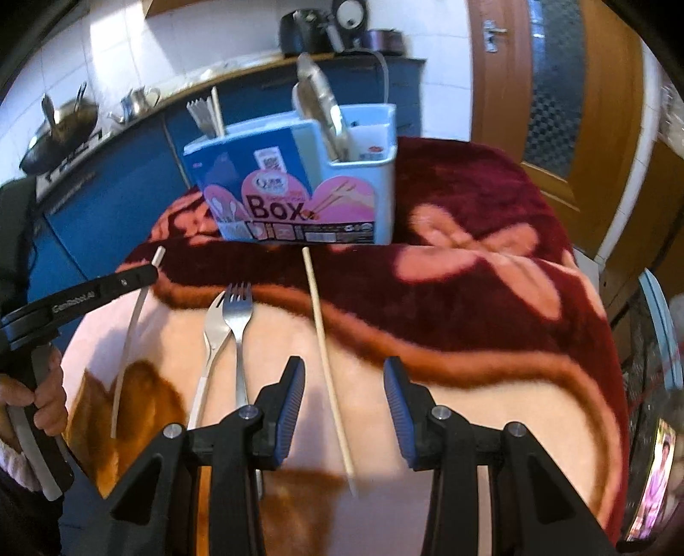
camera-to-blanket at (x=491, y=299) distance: 17 cm
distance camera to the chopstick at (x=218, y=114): 21 cm
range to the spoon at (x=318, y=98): 18 cm
